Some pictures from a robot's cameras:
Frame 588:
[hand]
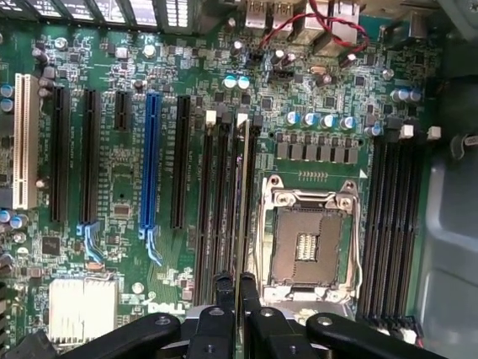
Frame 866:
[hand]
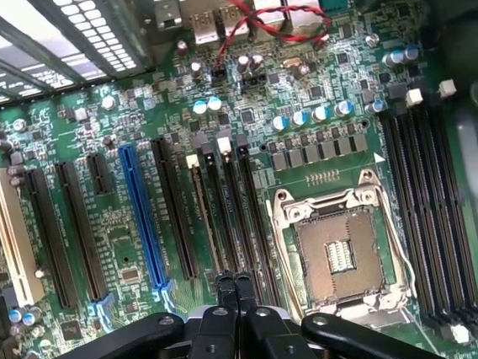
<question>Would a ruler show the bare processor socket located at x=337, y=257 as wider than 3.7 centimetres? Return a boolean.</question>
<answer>True</answer>
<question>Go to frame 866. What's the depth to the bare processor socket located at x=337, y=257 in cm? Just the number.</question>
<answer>21.4</answer>
